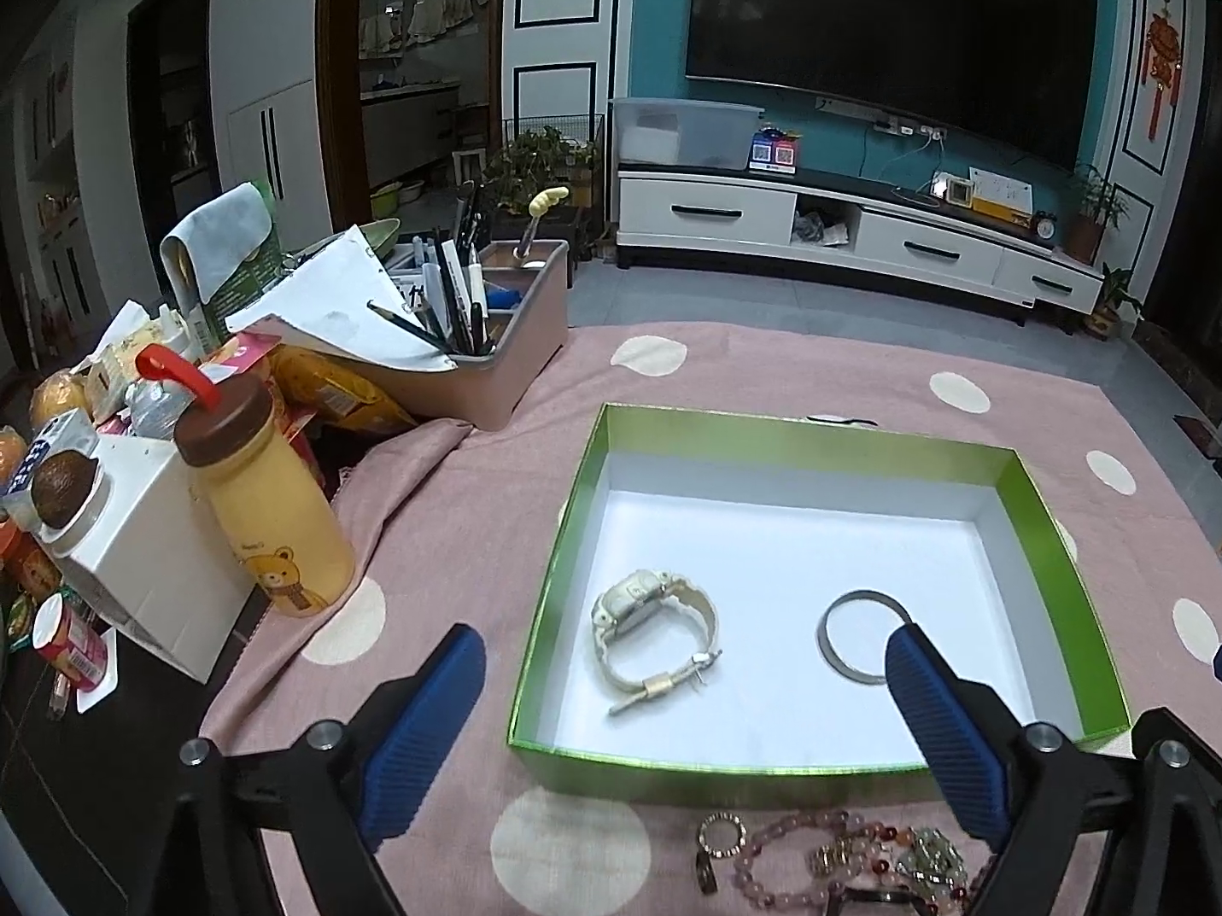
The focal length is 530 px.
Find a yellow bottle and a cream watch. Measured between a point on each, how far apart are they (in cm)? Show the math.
Yellow bottle: pixel (282, 528), depth ≈ 22.2 cm
Cream watch: pixel (642, 593), depth ≈ 24.6 cm
Gap across the image ≈ 19.9 cm
Depth gap = 24.6 − 22.2 = 2.4 cm
Total distance = √(gap across the image² + depth gap²) = √(19.9² + 2.4²) = 20.0 cm
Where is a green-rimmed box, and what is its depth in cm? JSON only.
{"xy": [780, 516], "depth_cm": 34.4}
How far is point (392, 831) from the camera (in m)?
0.060
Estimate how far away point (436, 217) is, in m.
2.381
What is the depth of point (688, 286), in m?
1.683
